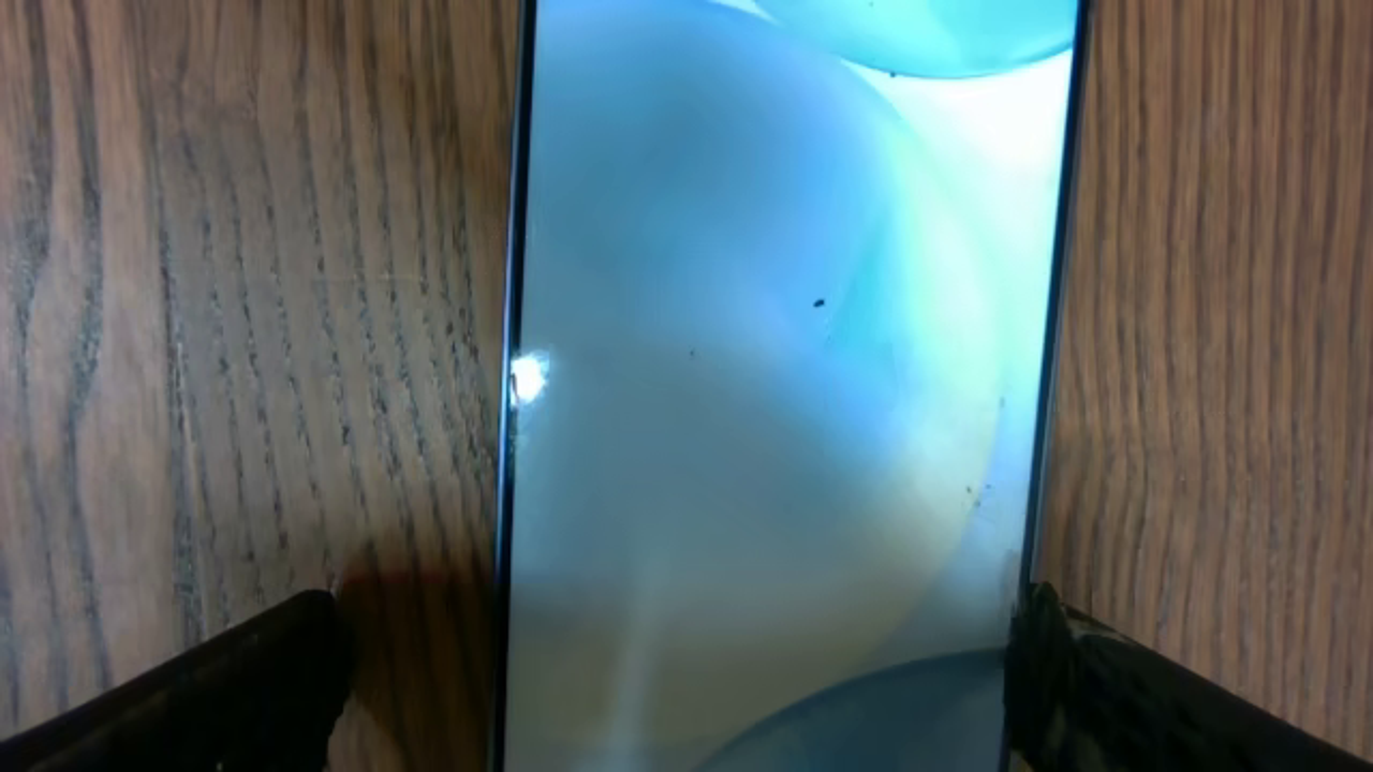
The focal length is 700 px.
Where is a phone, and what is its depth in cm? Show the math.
Position in the image: (794, 172)
Endpoints: (506, 374), (1050, 396)
Size in the image = sqrt((1050 - 506)**2 + (396 - 374)**2) = 544 px
Physical size ~ 8.3 cm
Depth = focal length * physical size / size in the image = 700 * 8.3 / 544 = 10.7 cm
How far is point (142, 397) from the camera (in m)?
0.096
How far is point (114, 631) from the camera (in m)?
0.098
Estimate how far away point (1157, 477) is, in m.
0.116
